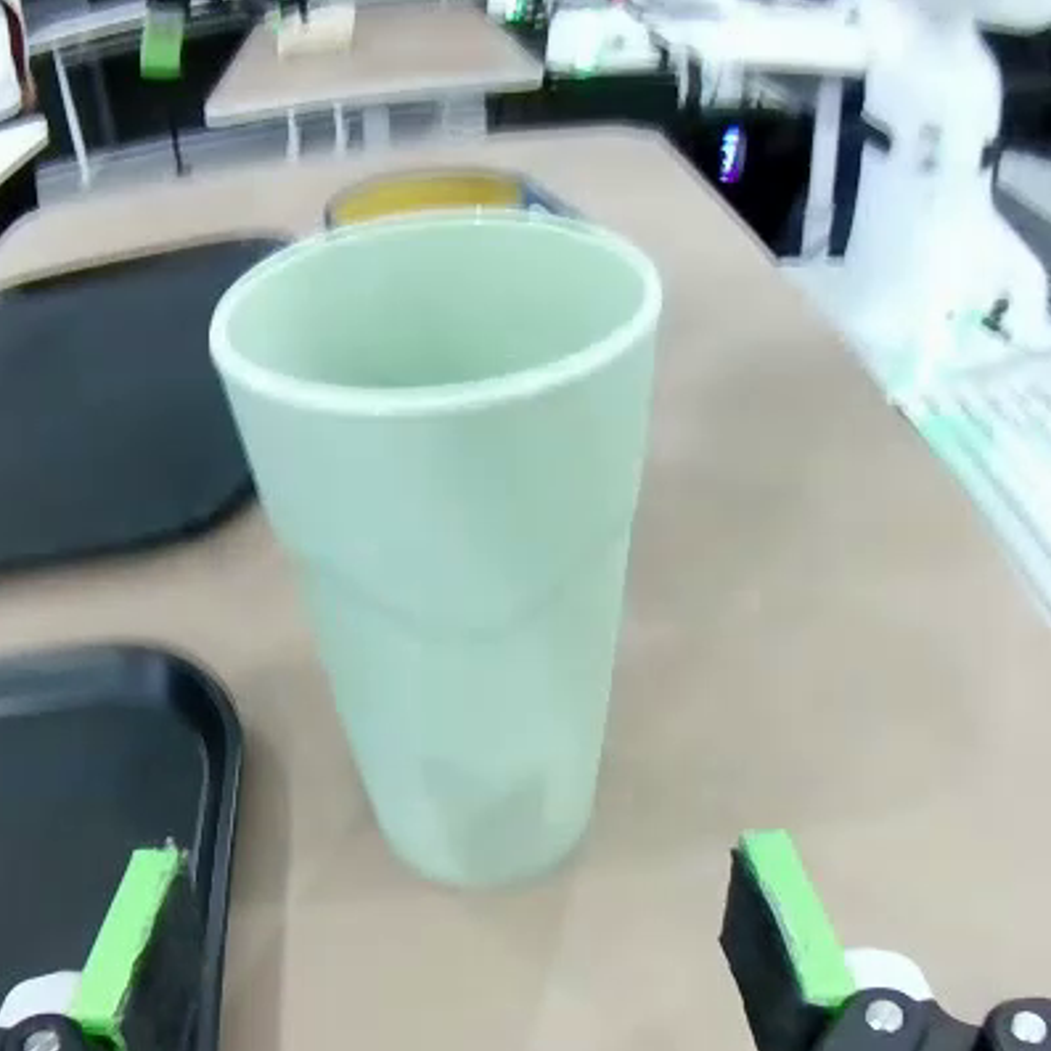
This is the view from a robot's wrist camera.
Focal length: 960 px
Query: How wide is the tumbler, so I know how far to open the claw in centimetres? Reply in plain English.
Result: It's about 7.2 cm across.
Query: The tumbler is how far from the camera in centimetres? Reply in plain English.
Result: Somewhere near 16.6 cm.
